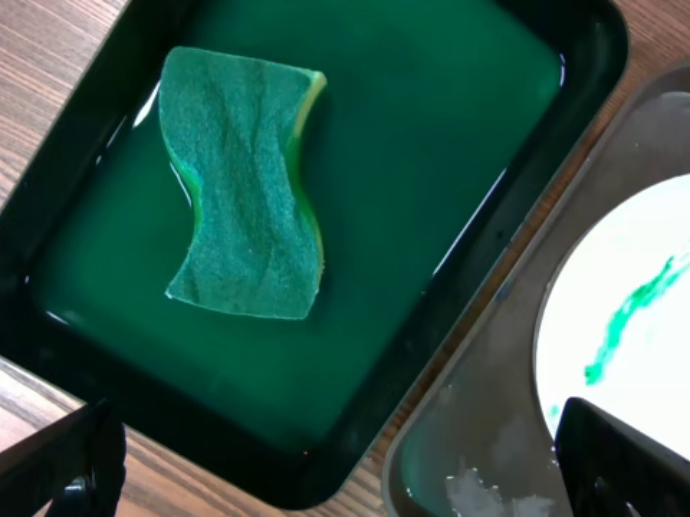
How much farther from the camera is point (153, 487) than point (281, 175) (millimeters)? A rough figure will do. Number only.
46
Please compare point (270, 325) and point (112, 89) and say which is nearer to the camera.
point (112, 89)
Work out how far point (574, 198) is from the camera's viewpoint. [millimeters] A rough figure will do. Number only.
248
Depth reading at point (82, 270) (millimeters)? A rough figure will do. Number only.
225
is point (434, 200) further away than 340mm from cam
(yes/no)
No.
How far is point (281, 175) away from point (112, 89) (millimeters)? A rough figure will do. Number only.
82
